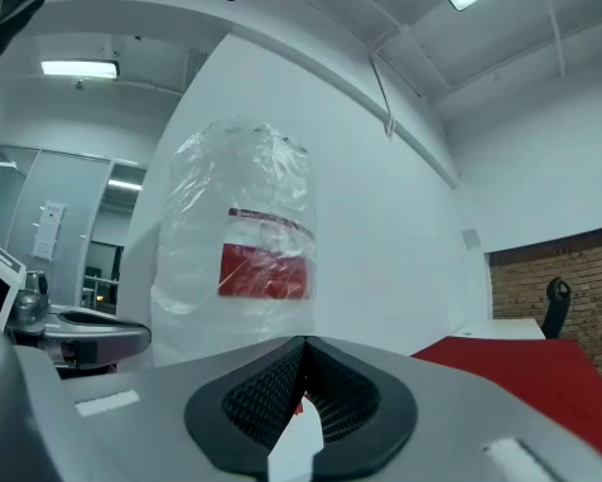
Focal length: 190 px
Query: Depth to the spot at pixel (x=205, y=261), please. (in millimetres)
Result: The camera is 193 millimeters from the spot at pixel (x=205, y=261).
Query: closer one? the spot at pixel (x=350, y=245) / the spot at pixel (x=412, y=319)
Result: The spot at pixel (x=350, y=245), by the look of it.
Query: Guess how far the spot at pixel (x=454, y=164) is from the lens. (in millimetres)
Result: It's roughly 1554 millimeters from the lens.
